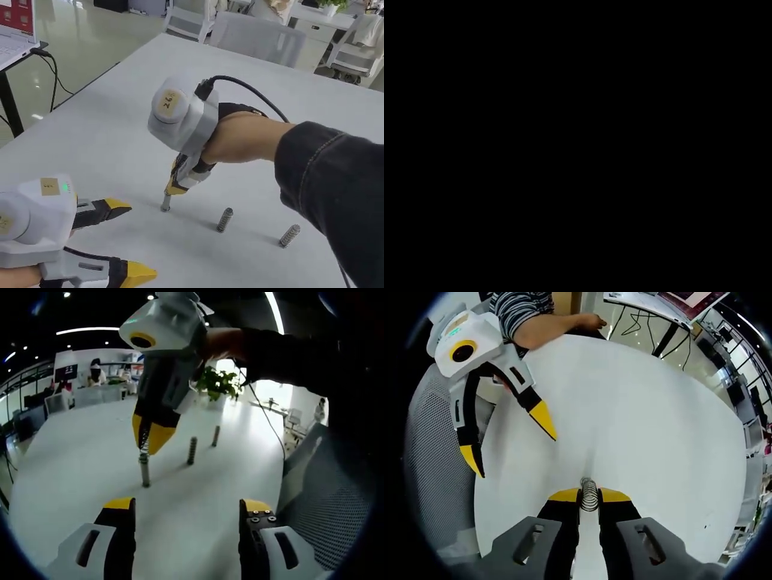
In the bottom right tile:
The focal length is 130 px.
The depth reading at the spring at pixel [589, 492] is 11.9cm.
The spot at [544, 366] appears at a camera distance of 24.2cm.
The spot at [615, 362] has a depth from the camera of 26.0cm.
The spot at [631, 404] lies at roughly 22.8cm from the camera.
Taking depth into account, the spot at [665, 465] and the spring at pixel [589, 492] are 16.8cm apart.
